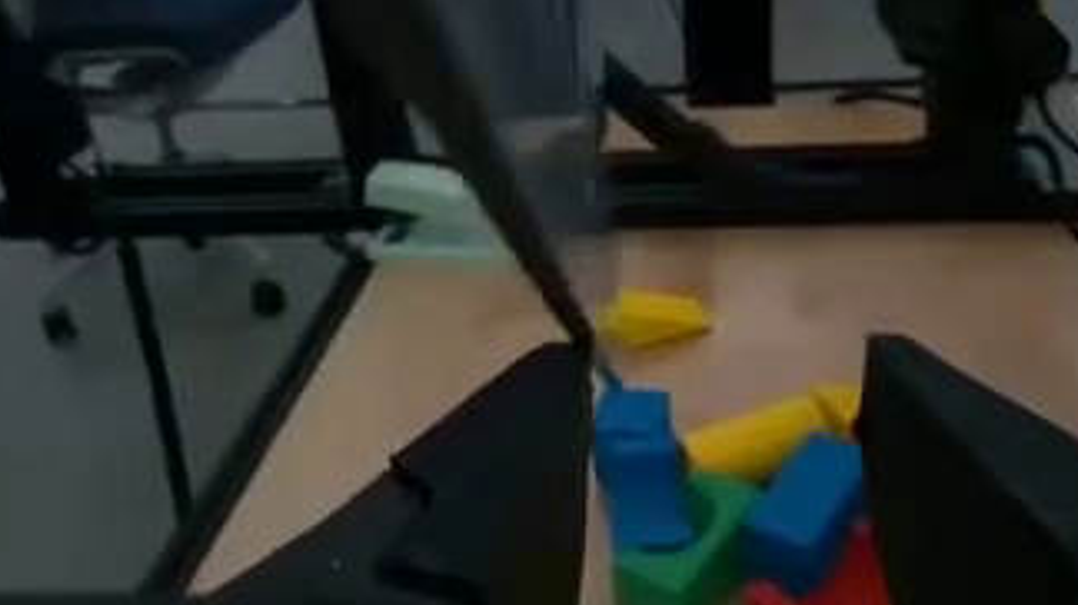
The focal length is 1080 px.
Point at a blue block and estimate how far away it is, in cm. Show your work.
Location: (800, 523)
Endpoints: (766, 492), (849, 534)
Apparent size = sqrt((849 - 766)^2 + (534 - 492)^2) = 93 px
Actual size ≈ 3.3 cm
Distance from the camera = focal length * actual size / apparent size = 1080 * 3.3 / 93 = 38.3 cm
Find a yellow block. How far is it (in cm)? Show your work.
Location: (740, 447)
Endpoints: (694, 466), (824, 423)
Apparent size = sqrt((824 - 694)^2 + (466 - 423)^2) = 137 px
Actual size ≈ 5.9 cm
Distance from the camera = focal length * actual size / apparent size = 1080 * 5.9 / 137 = 46.5 cm
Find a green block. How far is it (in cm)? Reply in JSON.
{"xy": [673, 586], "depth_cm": 37.4}
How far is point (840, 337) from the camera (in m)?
0.543
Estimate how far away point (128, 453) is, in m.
1.632
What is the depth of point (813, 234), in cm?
63.7
